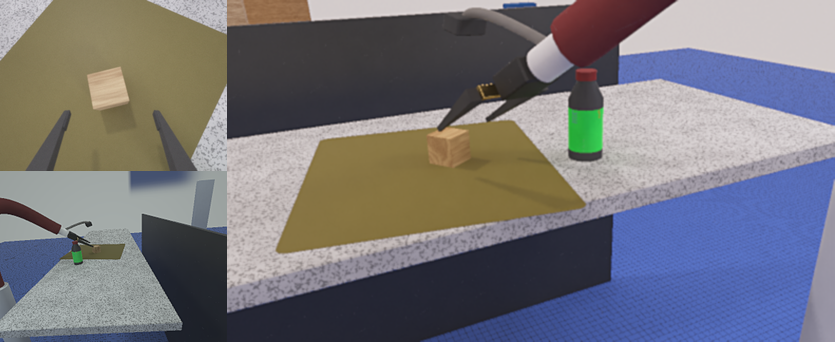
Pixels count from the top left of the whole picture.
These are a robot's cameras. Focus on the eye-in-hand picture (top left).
A straight line from the block at (x=107, y=89) to the point at (x=1, y=113) would be 0.192 metres long.
The estimated depth of the block at (x=107, y=89) from the camera is 0.148 metres.
The point at (x=66, y=78) is at a depth of 0.204 metres.
The segment joining the point at (x=199, y=56) and the point at (x=108, y=33) has a length of 0.159 metres.
